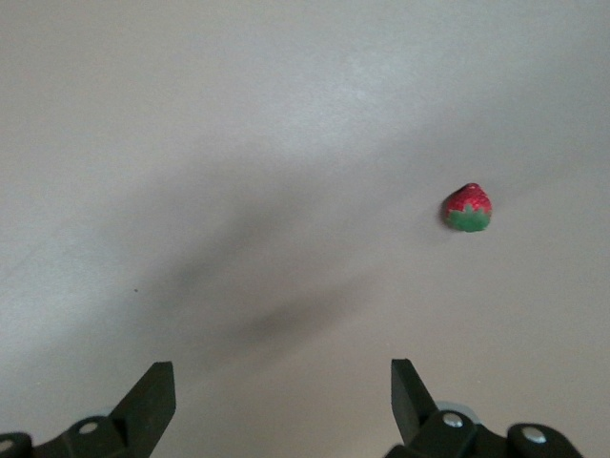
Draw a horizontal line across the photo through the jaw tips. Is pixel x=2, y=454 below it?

yes

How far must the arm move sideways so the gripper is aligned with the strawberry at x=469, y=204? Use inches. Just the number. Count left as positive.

-5

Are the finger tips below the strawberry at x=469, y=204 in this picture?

yes

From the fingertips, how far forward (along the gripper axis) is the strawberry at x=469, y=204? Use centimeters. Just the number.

11

